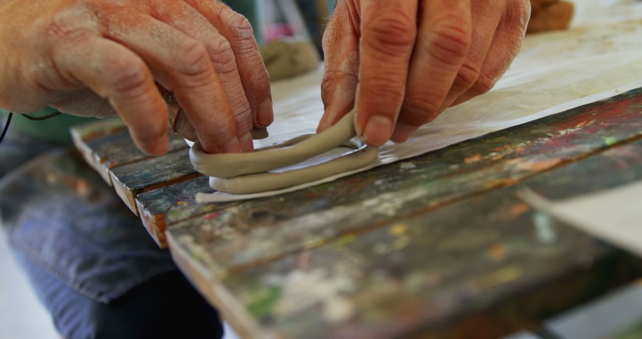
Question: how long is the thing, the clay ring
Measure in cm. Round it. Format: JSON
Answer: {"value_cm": 8}

